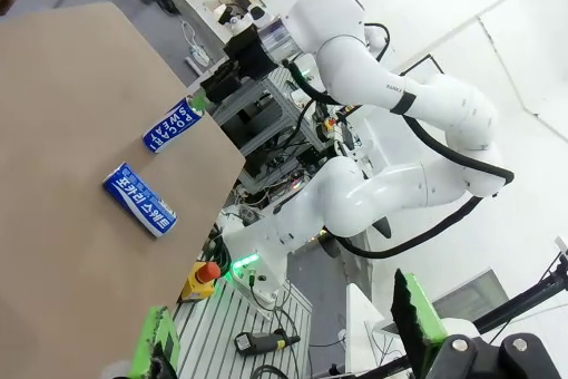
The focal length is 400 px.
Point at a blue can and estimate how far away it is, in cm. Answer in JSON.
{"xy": [124, 183], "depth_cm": 62.0}
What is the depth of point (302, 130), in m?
2.473
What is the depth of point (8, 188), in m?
0.472
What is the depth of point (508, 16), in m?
3.355
